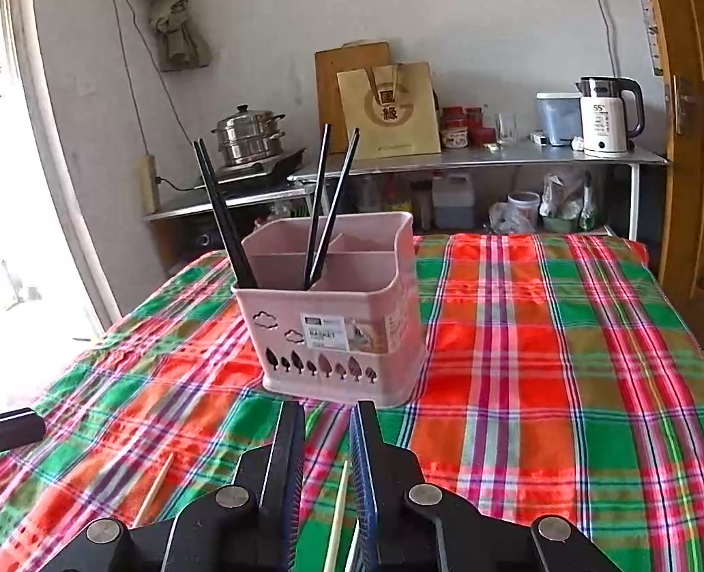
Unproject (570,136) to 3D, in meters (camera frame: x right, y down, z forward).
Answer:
(0.745, -0.510, 1.225)

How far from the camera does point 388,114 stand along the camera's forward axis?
4.364 feet

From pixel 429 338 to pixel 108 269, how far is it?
135.6cm

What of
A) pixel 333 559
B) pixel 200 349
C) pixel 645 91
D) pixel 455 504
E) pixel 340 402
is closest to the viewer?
pixel 455 504

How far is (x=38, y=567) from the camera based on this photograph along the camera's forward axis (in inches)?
8.00

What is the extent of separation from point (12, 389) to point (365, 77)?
7.156 feet

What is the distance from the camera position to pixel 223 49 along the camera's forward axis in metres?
1.60

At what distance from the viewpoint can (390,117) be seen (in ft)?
4.38

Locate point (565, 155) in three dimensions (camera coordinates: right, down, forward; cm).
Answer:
(65.1, -39.8, 111.6)

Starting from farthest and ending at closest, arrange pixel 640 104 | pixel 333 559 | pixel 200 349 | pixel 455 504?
1. pixel 640 104
2. pixel 200 349
3. pixel 333 559
4. pixel 455 504

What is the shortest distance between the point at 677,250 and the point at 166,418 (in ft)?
4.80

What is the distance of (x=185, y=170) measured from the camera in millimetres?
1707

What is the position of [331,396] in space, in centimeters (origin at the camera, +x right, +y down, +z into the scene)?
(-1.8, 9.7, 36.4)

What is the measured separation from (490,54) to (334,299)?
1.48 metres

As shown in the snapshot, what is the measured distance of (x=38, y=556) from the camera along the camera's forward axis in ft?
0.70

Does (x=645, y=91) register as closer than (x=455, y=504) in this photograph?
No

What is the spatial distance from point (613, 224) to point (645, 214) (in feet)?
0.84

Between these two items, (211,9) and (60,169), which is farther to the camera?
(211,9)

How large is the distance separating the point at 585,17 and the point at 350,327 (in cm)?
163.3

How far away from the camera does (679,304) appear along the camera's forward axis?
1.14 m

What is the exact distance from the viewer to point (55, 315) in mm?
2448

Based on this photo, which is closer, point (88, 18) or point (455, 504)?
point (455, 504)

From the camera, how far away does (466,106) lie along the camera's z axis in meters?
1.48
